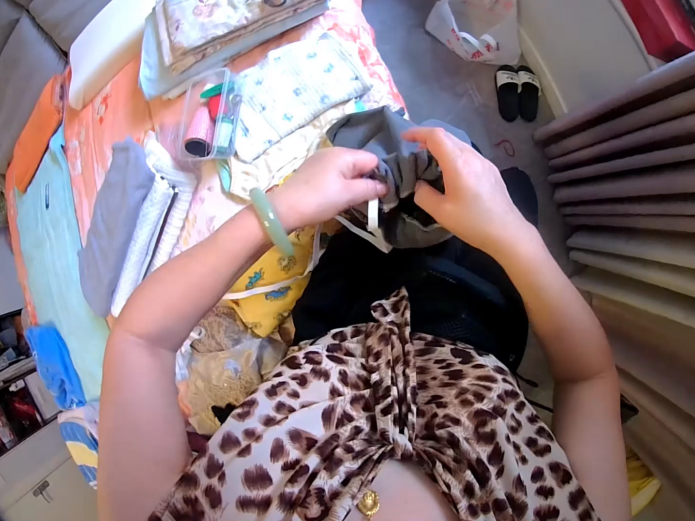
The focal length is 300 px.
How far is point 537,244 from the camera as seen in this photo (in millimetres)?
240

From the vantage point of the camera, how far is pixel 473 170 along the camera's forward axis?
0.240 m

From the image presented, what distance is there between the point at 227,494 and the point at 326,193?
0.255m

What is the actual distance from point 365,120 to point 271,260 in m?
0.277

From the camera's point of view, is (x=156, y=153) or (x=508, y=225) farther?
(x=156, y=153)

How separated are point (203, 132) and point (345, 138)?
24.0 cm

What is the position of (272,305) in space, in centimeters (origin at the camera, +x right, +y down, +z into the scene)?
(-13.3, 8.0, 51.1)

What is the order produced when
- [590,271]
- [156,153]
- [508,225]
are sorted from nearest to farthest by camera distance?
[508,225]
[156,153]
[590,271]

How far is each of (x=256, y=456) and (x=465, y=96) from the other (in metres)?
1.183

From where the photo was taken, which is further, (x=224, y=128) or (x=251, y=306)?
(x=251, y=306)

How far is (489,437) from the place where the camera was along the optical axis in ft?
0.622

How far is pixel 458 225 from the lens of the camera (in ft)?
0.845

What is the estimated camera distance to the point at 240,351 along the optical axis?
1.630 feet

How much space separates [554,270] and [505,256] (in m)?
0.059

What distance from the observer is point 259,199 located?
9.96 inches

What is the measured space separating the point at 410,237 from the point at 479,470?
281mm

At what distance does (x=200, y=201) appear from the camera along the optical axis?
517mm

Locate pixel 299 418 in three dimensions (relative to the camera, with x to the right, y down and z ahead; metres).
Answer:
(-0.039, 0.125, 0.209)

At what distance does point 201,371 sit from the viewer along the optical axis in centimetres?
52.3

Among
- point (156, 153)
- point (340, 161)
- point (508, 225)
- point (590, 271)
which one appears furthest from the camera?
point (590, 271)

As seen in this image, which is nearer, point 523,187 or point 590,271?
point 523,187

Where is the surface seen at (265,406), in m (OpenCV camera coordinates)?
(-0.071, 0.124, 0.224)

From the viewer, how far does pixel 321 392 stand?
9.50 inches
